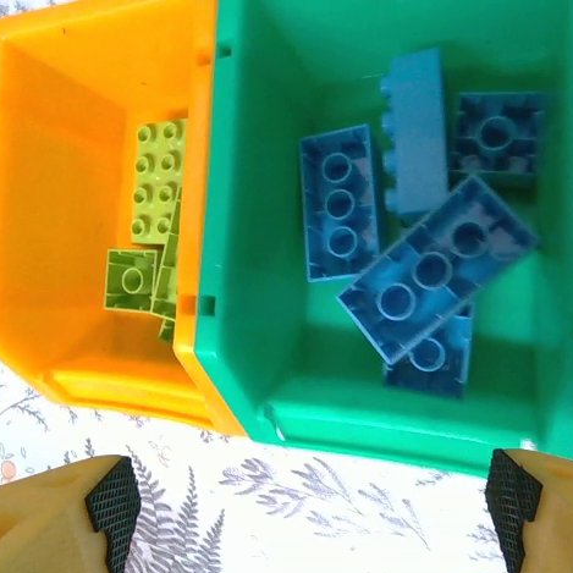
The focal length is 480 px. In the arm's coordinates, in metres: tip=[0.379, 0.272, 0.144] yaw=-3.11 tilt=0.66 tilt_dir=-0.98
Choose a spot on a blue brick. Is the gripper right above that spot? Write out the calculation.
Blue brick: at (423, 280)
Spot straight below the gripper: (398, 415)
Error right in the image ~ 0.011 m
Error up in the image ~ 0.048 m
Image right, in the arm's axes = (cos(yaw), sin(yaw)) = (cos(-3.11), sin(-3.11)) = (-1.000, -0.032)
Image up, in the arm's axes = (-sin(yaw), cos(yaw)) = (0.032, -1.000)
Move = error right * image right + error up * image up = 0.011 * (-1.000, -0.032) + 0.048 * (0.032, -1.000) = (-0.009, -0.048) m
Target = tip + move = (0.379, 0.272) + (-0.009, -0.048) = (0.370, 0.224) m
Distance to move = sqrt((-0.009)**2 + (-0.048)**2) = 0.049 m
Lined up (within 0.02 m)? 0.049 >= 0.02, so no
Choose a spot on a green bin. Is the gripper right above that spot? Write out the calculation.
Green bin: at (296, 372)
Spot straight below the gripper: (398, 415)
Error right in the image ~ -0.052 m
Error up in the image ~ 0.014 m
Image right, in the arm's axes = (cos(yaw), sin(yaw)) = (cos(-3.11), sin(-3.11)) = (-1.000, -0.032)
Image up, in the arm's axes = (-sin(yaw), cos(yaw)) = (0.032, -1.000)
Move = error right * image right + error up * image up = -0.052 * (-1.000, -0.032) + 0.014 * (0.032, -1.000) = (0.052, -0.012) m
Target = tip + move = (0.379, 0.272) + (0.052, -0.012) = (0.431, 0.260) m
Distance to move = sqrt(0.052**2 + (-0.012)**2) = 0.053 m
Lined up (within 0.02 m)? 0.053 >= 0.02, so no
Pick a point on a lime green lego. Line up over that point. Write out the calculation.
Lime green lego: at (160, 141)
Spot straight below the gripper: (398, 415)
Error right in the image ~ -0.121 m
Error up in the image ~ 0.131 m
Image right, in the arm's axes = (cos(yaw), sin(yaw)) = (cos(-3.11), sin(-3.11)) = (-1.000, -0.032)
Image up, in the arm's axes = (-sin(yaw), cos(yaw)) = (0.032, -1.000)
Move = error right * image right + error up * image up = -0.121 * (-1.000, -0.032) + 0.131 * (0.032, -1.000) = (0.125, -0.127) m
Target = tip + move = (0.379, 0.272) + (0.125, -0.127) = (0.504, 0.145) m
Distance to move = sqrt(0.125**2 + (-0.127)**2) = 0.178 m
Lined up before the move (within 0.02 m)? 0.178 >= 0.02, so no
